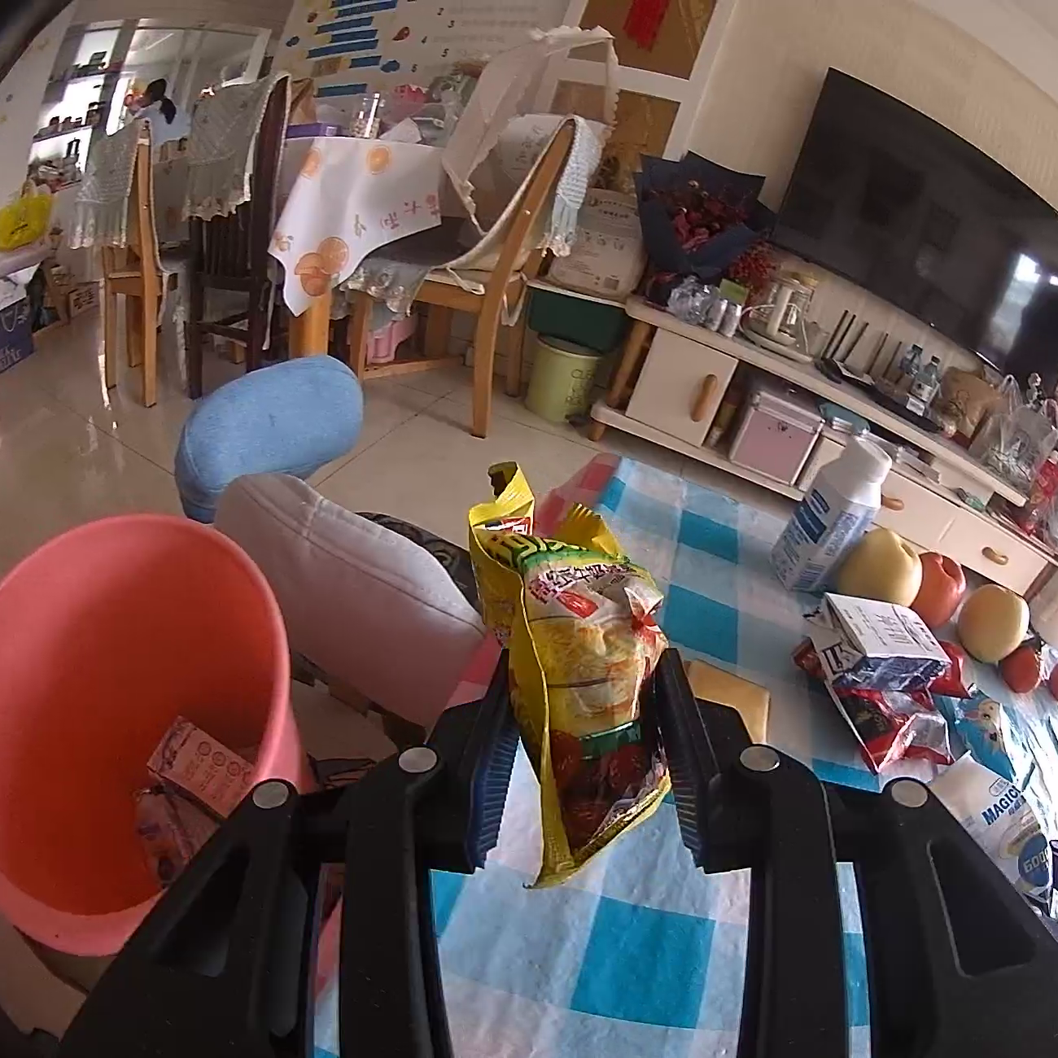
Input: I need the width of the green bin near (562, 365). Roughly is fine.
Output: roughly 0.19 m
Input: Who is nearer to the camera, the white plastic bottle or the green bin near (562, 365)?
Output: the white plastic bottle
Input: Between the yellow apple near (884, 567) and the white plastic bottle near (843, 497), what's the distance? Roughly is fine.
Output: roughly 0.07 m
